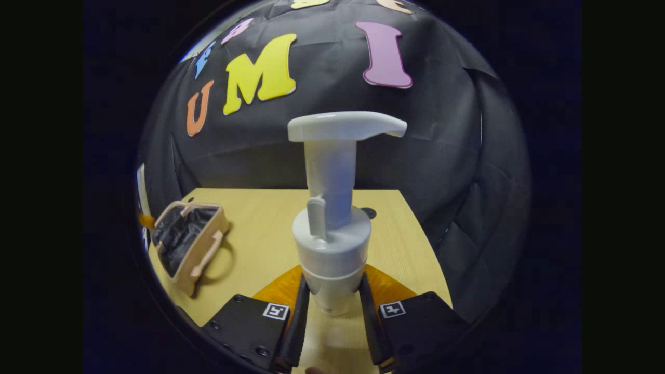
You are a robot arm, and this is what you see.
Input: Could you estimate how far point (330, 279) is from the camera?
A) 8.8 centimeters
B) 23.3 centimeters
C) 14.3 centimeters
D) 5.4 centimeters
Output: A
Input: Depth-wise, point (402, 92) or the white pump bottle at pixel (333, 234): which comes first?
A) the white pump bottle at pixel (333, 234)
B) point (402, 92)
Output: A
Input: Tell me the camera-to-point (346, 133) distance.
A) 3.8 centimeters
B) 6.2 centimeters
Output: B
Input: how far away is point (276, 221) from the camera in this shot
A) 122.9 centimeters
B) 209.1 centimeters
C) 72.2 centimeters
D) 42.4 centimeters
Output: D
